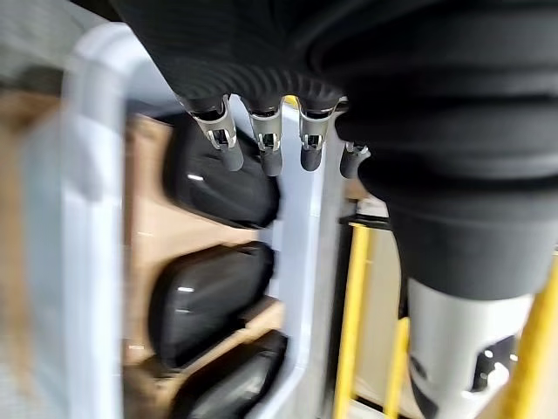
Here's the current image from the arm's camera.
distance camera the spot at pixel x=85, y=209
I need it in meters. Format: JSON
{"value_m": 0.196}
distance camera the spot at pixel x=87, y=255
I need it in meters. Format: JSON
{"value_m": 0.203}
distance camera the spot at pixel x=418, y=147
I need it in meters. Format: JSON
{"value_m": 0.050}
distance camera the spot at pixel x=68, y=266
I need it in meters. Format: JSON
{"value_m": 0.200}
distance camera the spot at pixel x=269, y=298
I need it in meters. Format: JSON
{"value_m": 0.468}
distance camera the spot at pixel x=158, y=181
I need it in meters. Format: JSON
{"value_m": 0.304}
